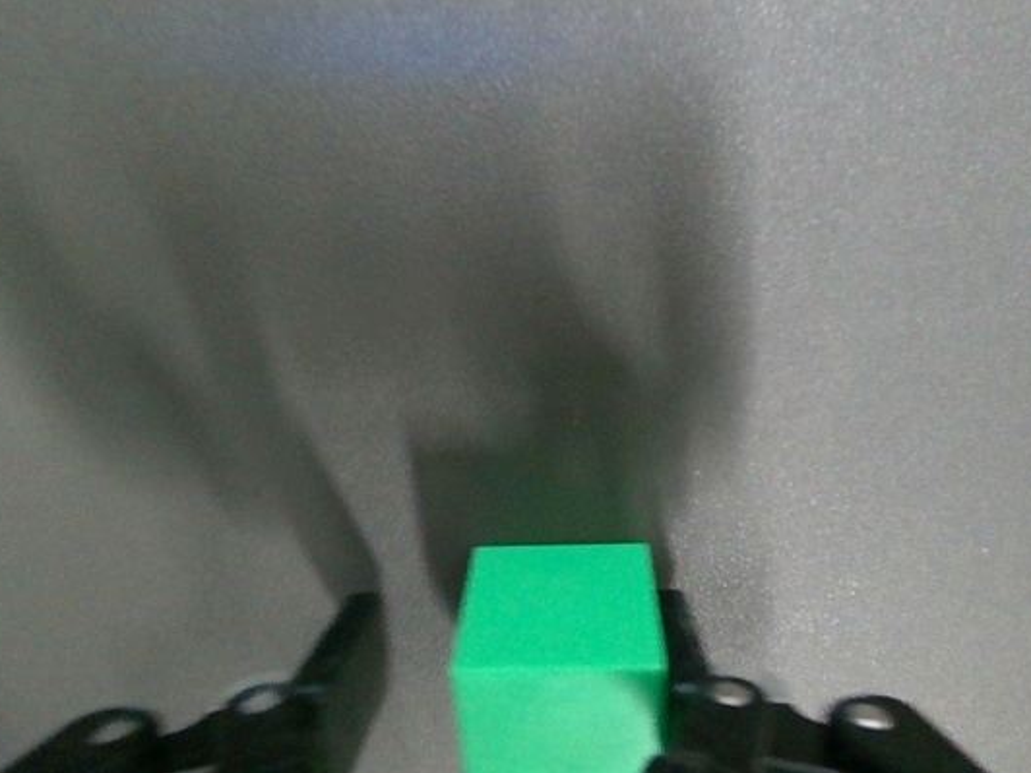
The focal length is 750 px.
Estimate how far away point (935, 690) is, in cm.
16.1
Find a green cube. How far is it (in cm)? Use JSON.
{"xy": [557, 659], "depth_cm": 11.9}
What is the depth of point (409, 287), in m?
0.13
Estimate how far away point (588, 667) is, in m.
0.12
